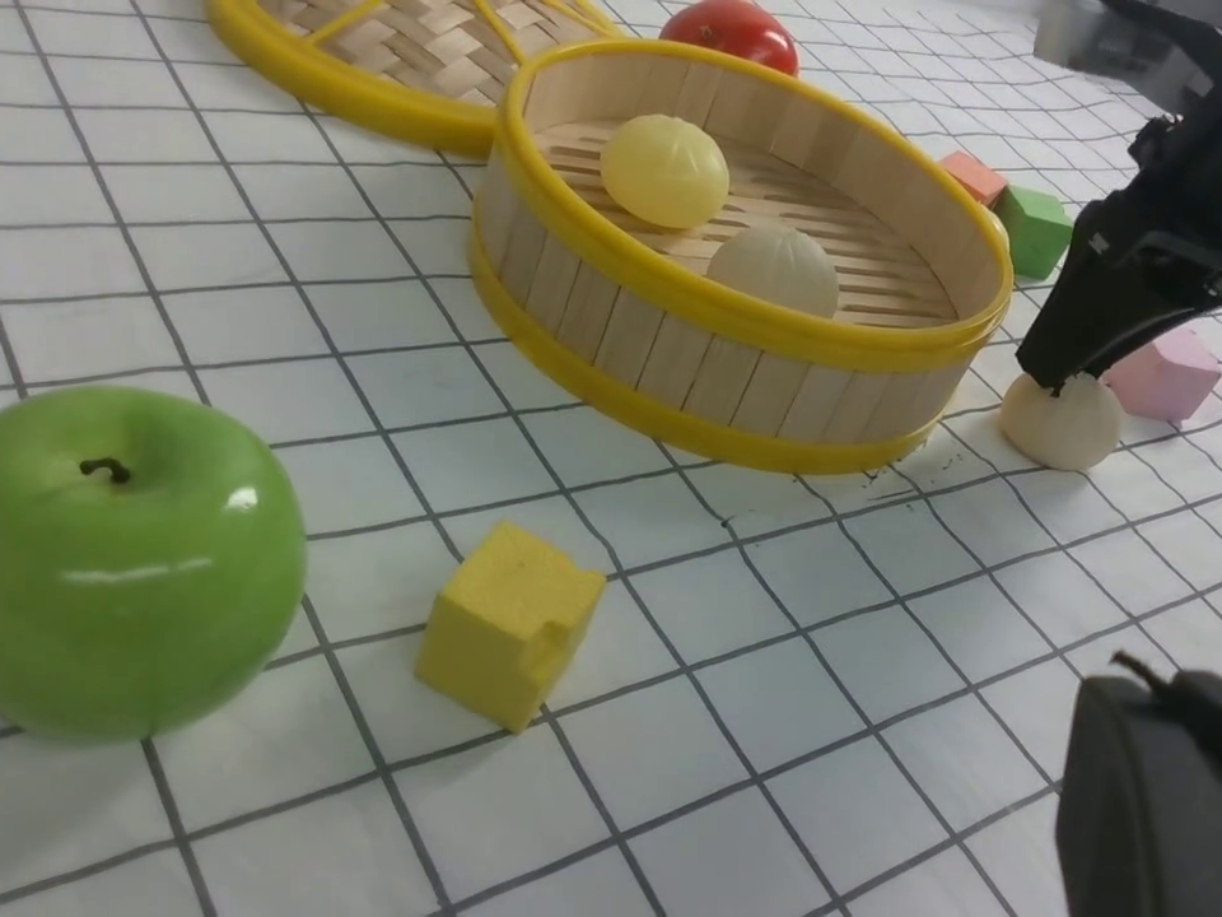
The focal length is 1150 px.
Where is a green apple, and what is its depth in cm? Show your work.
Position in the image: (106, 530)
Edges: (107, 386), (107, 740)
Apparent span = 740 - 386 = 354 px
Actual span ≈ 7.8 cm
Depth = focal length * actual span / apparent span = 1150 * 7.8 / 354 = 25.3 cm
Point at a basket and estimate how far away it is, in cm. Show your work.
Position in the image: (779, 390)
Edges: (494, 143), (961, 376)
Apparent span = sqrt((961 - 494)^2 + (376 - 143)^2) = 522 px
Actual span ≈ 19.7 cm
Depth = focal length * actual span / apparent span = 1150 * 19.7 / 522 = 43.4 cm
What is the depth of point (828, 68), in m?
0.762
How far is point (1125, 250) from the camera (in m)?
0.412
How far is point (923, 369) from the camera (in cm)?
42.4
